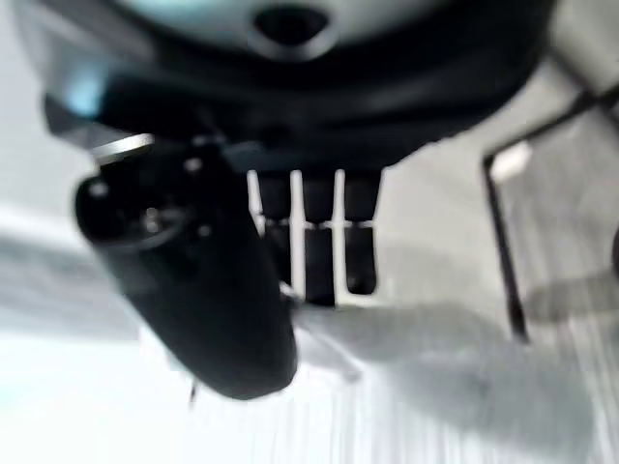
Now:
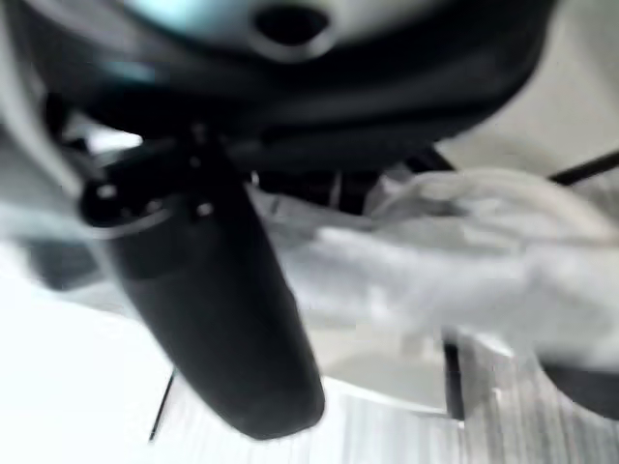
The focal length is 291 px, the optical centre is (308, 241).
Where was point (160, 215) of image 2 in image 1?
on the gripper
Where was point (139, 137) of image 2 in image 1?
moved
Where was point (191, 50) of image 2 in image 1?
on the gripper
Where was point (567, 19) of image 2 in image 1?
out of view
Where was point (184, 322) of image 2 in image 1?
on the gripper
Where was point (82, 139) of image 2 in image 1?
moved
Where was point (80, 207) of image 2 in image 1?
on the gripper
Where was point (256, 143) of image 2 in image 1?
on the gripper
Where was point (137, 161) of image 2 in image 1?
on the gripper
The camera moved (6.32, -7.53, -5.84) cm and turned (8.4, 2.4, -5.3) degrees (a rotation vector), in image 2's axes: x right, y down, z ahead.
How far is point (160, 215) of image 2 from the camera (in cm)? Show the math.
Match in image 1: it moves with the camera, so can't triangulate
Estimated depth ~ 5.2 cm
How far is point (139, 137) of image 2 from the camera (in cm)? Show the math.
Match in image 1: it moved, so can't triangulate
Estimated depth ~ 5.9 cm
